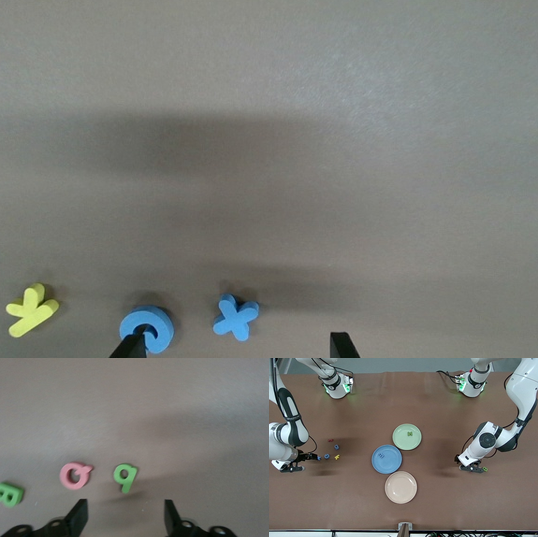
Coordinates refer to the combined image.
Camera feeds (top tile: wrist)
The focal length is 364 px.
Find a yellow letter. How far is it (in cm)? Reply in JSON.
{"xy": [30, 308], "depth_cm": 22.0}
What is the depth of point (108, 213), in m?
0.210
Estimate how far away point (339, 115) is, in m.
0.191
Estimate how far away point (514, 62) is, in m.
0.180
